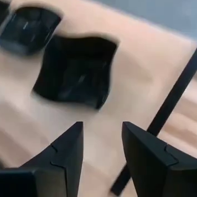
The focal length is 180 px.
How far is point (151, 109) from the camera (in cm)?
20.5
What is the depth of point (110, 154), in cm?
20.4
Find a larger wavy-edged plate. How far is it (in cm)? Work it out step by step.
Position in the image: (75, 72)
Edges: (42, 62), (109, 75)
Span in the image = √((109 - 42)² + (75 - 62)²) = 68 px
Real span ≈ 8.2 cm
Distance from the camera = focal length · real span / span in the image = 180 · 8.2 / 68 = 21.7 cm
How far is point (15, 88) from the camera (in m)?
0.261
